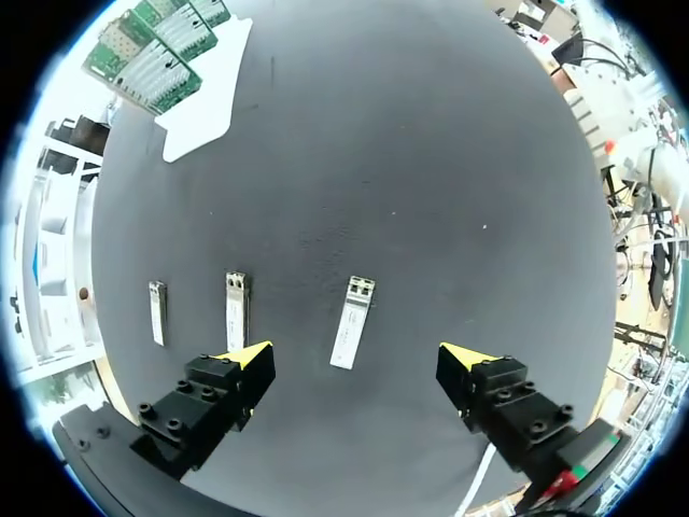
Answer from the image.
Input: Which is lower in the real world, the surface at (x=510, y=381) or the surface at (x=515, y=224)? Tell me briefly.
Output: The surface at (x=515, y=224) is lower.
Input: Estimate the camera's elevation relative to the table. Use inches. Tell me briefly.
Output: It's 5.3in up.
